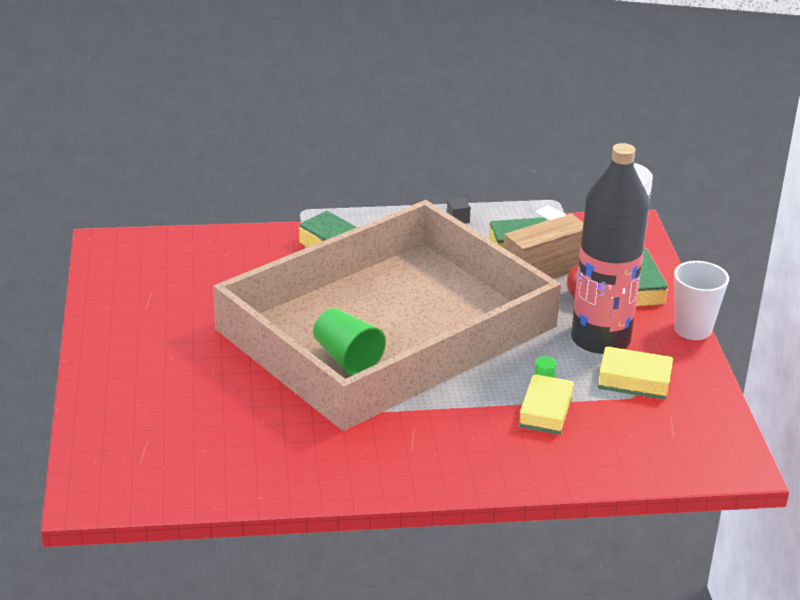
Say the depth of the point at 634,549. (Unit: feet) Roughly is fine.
11

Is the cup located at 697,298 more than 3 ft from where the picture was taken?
yes

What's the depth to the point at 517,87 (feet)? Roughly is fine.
16

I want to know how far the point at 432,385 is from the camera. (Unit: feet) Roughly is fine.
7

